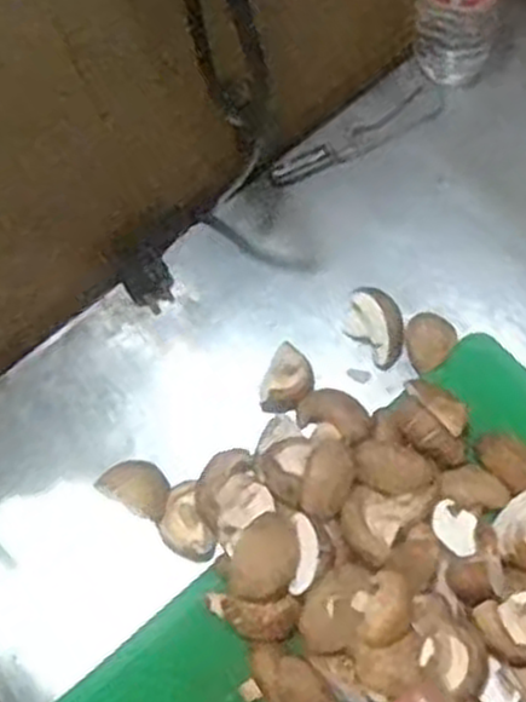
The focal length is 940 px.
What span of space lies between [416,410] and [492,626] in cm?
14.6

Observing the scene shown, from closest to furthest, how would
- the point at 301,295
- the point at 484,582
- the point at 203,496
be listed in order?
the point at 484,582 → the point at 203,496 → the point at 301,295

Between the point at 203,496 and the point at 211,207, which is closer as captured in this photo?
the point at 203,496

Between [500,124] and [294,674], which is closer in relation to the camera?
[294,674]

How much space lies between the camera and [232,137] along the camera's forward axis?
795 mm

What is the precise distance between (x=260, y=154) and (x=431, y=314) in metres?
0.211

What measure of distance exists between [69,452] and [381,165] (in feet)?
1.154

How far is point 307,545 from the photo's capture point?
24.78 inches

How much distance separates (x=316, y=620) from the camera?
0.607 m

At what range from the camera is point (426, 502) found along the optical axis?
64.9cm

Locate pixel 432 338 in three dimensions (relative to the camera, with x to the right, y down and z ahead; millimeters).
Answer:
(130, -10, 712)

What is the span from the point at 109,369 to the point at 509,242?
0.344 meters

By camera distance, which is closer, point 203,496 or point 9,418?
point 203,496

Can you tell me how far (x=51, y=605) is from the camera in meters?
0.730

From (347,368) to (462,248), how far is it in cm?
13.8

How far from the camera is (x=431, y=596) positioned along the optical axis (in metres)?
0.623

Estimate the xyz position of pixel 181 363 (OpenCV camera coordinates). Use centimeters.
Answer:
(-6.5, 1.0, 76.3)

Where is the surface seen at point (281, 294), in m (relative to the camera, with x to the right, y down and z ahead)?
(0.015, -0.046, 0.767)

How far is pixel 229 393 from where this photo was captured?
0.754 metres

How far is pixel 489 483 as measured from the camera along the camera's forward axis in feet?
2.141

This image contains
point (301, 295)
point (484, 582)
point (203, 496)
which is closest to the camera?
point (484, 582)

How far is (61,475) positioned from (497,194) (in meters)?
0.423

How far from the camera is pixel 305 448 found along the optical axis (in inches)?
26.69
